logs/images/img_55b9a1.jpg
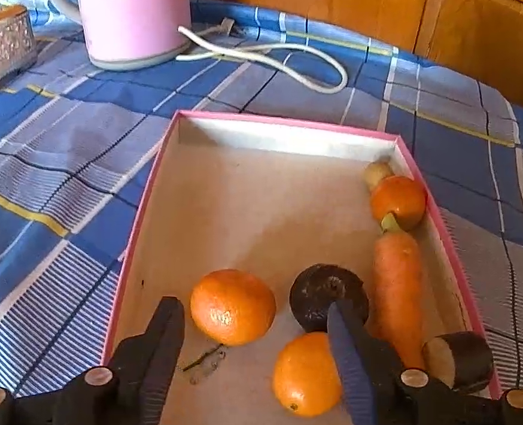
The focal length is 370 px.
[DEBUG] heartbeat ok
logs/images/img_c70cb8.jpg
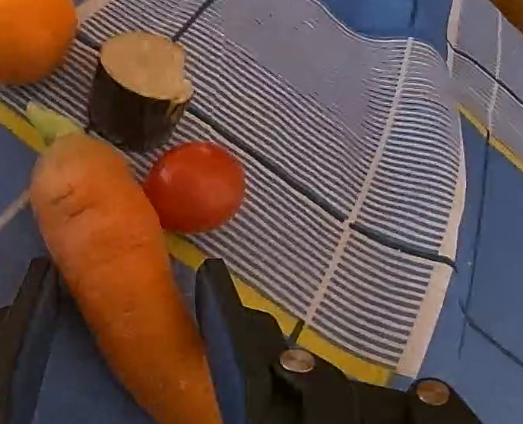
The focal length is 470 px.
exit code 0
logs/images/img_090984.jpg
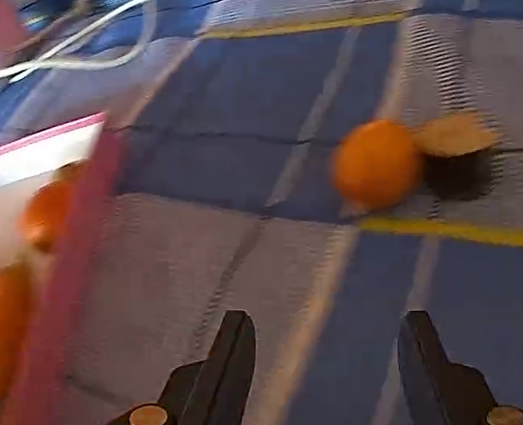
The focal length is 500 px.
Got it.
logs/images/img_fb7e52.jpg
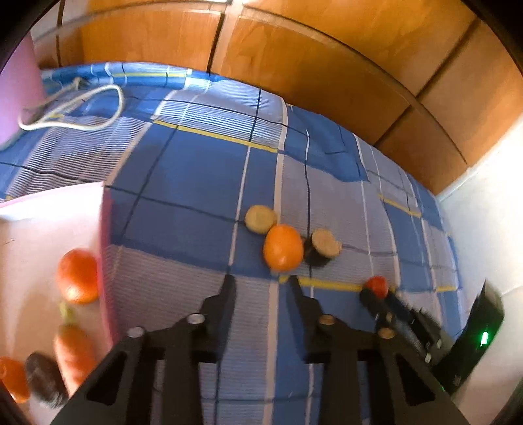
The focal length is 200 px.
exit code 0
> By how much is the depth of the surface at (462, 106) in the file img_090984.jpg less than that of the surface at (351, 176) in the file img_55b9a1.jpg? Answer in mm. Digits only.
54
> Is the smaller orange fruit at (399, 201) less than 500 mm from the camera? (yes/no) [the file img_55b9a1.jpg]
Yes.
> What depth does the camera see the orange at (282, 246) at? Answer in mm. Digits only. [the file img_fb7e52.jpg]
159
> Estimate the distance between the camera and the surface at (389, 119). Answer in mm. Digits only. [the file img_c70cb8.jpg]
197
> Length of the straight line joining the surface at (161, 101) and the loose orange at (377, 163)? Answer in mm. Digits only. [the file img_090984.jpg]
185
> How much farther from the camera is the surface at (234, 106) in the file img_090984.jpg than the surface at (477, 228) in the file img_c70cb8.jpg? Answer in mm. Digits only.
94
